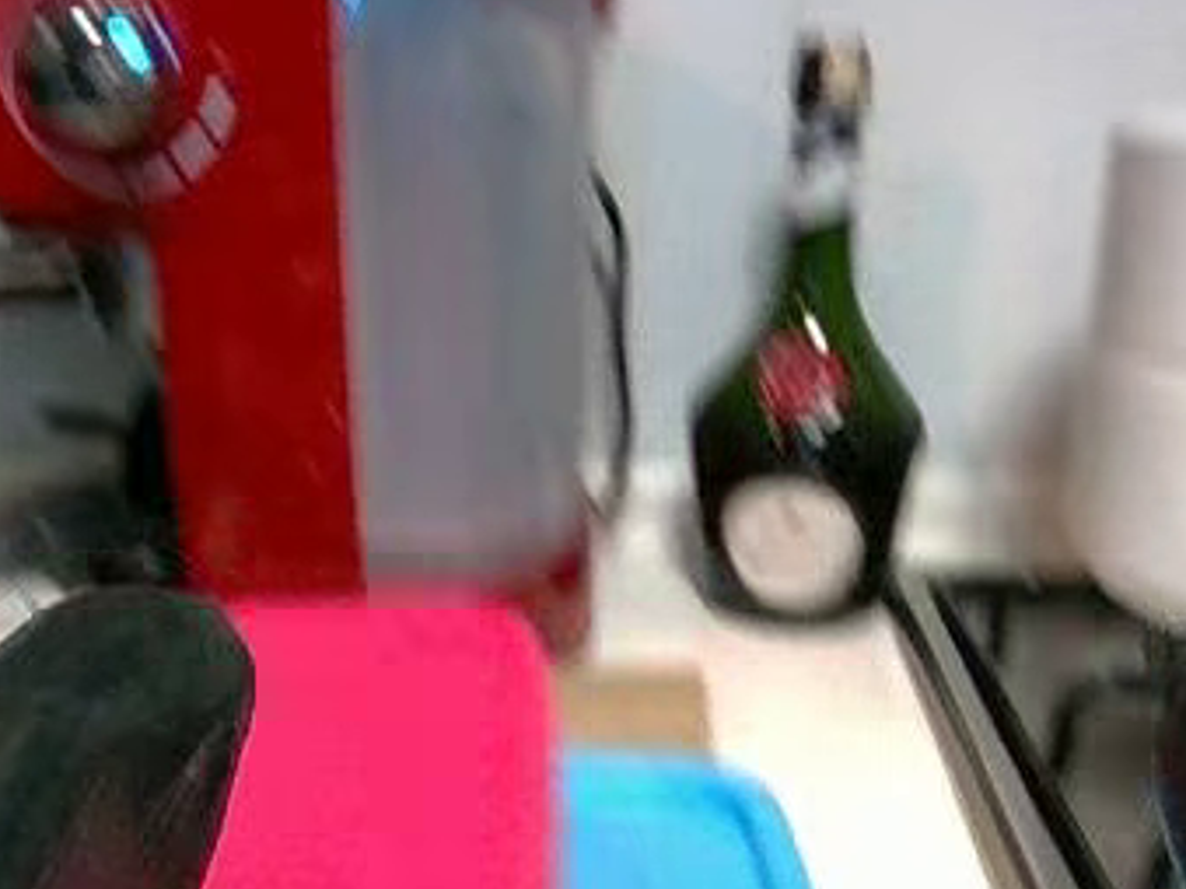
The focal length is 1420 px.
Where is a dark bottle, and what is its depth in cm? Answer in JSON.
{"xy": [806, 432], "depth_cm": 53.8}
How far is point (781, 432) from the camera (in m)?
0.54
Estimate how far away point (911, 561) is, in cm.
61.5
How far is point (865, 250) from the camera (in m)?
0.62
